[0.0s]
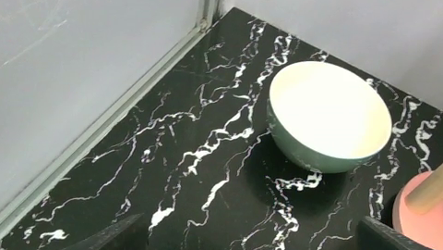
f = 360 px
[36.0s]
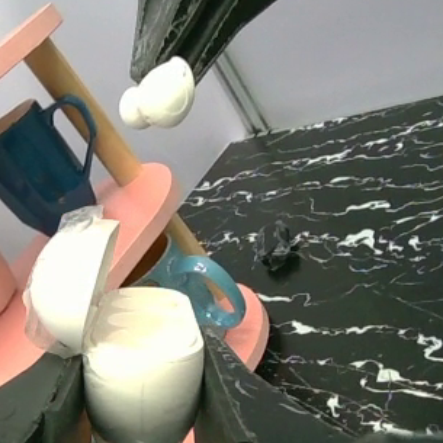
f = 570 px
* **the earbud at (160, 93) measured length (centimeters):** 2.3
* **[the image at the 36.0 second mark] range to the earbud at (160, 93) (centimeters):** 15.5
